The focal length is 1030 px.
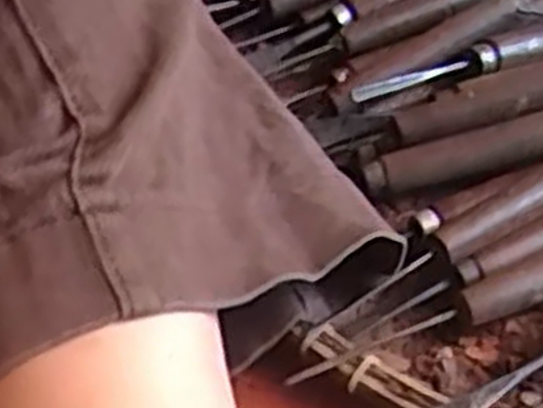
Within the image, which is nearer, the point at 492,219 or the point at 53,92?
the point at 53,92

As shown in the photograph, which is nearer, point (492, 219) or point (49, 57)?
point (49, 57)

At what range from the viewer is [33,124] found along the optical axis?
331 mm

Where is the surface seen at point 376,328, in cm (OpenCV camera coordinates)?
(4.1, 4.9, 40.3)

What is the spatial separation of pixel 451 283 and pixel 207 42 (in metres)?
0.148

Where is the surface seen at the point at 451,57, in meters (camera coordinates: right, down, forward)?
(0.082, -0.067, 0.469)

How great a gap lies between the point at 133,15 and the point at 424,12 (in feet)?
0.617

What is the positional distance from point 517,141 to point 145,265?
8.22 inches

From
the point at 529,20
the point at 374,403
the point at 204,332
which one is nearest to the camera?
the point at 204,332

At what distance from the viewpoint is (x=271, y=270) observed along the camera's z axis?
0.335 m

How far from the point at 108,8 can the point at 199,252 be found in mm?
98

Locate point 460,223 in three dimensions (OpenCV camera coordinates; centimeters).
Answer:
(7.6, 0.8, 40.9)

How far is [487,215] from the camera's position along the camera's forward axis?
1.337 feet

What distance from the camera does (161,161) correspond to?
1.103 ft

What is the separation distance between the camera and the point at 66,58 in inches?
13.41

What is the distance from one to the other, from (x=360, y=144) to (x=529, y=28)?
0.338ft

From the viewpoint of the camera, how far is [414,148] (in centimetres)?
44.4

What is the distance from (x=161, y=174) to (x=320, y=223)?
6.3 centimetres

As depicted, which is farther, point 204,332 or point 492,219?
point 492,219

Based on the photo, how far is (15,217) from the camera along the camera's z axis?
1.024ft

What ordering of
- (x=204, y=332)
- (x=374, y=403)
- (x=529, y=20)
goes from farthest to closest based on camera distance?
(x=529, y=20), (x=374, y=403), (x=204, y=332)

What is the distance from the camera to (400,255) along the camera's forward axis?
0.383 m

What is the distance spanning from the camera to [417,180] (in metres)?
0.448
